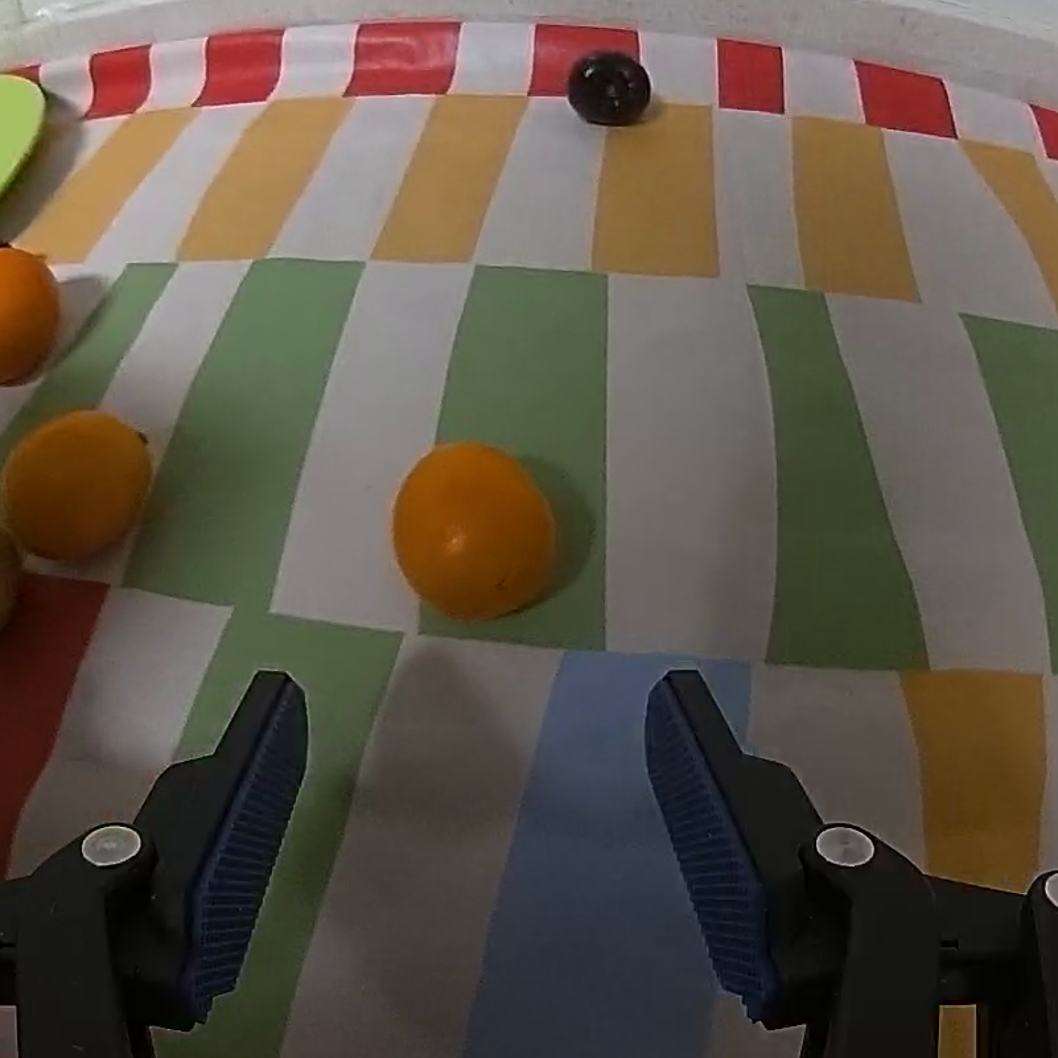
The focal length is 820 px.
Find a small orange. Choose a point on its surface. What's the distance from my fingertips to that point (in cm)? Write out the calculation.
Where the fingertips would meet: at (483, 695), depth: about 12.9 cm
Small orange: at (474, 536), depth: about 14.6 cm
Ahead = object depth - fingertip depth = 14.6 - 12.9 = 1.7 cm
Right of the fingertips: about -0.1 cm
Down from the fingertips: about -2.5 cm
Distance = sqrt(ahead^2 + right^2 + down^2) = sqrt(1.7^2 + (-0.1)^2 + (-2.5)^2) = 3.0 cm
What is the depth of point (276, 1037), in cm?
11.3
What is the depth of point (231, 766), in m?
0.09
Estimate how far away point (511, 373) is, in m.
0.20
